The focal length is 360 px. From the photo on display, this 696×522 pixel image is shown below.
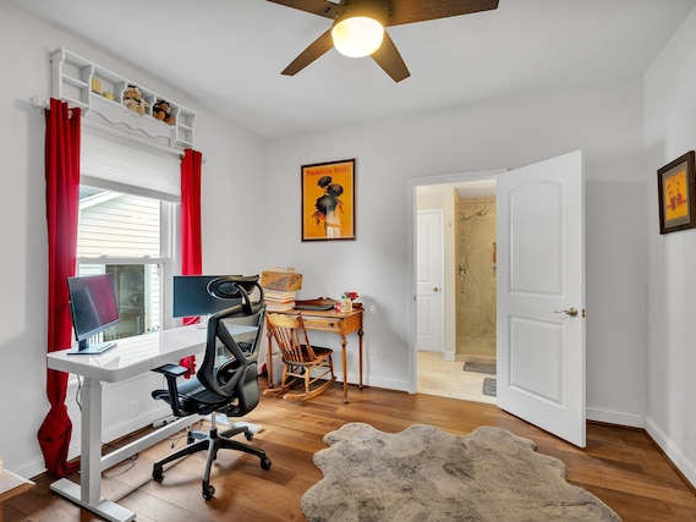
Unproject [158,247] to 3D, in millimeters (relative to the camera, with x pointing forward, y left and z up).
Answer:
(2968, 1611, 114)

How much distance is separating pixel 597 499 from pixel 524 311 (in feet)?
4.49

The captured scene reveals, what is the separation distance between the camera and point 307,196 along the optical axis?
13.4 ft

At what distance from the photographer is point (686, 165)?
2.23 m

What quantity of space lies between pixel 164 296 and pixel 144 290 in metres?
0.16

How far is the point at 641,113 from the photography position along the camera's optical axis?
2.91 metres

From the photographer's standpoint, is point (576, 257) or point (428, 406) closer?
point (576, 257)

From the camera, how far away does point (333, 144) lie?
397 centimetres

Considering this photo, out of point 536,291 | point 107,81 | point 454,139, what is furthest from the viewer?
point 454,139

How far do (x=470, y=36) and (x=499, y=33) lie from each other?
0.60 ft

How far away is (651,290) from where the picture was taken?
2.77 meters

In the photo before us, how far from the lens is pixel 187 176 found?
3070 mm

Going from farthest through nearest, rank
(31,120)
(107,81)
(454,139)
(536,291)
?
(454,139)
(536,291)
(107,81)
(31,120)

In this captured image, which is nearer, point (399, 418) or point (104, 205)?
point (104, 205)

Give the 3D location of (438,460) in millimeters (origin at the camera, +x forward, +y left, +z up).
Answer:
(2358, -586, -1300)

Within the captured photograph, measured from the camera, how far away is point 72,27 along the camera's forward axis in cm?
219

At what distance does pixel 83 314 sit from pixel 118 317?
0.41m

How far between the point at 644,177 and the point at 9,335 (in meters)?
4.47

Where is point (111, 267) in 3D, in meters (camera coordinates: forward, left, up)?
(2.59, 1.76, -0.05)

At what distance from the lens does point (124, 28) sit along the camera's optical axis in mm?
2206

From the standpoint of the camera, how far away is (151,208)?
9.54 feet

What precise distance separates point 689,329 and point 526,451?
1240mm
